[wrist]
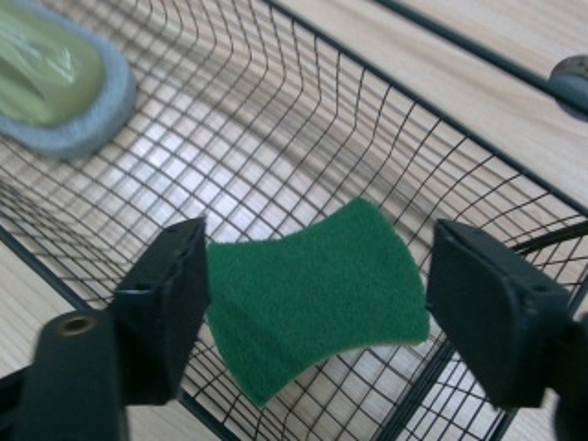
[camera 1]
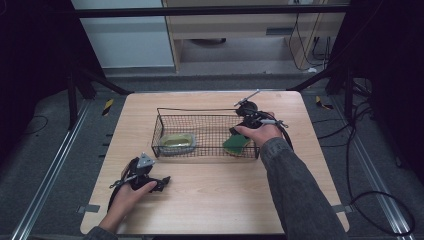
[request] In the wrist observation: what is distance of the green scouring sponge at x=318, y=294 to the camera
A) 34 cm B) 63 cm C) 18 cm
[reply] C
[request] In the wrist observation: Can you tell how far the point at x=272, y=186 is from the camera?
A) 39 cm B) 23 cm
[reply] B
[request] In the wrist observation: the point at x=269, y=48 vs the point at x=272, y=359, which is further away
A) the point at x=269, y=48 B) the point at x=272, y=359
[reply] A
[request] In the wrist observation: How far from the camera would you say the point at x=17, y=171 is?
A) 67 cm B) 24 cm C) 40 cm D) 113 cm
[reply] B
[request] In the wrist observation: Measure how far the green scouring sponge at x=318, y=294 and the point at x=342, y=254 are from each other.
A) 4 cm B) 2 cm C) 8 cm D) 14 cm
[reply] B
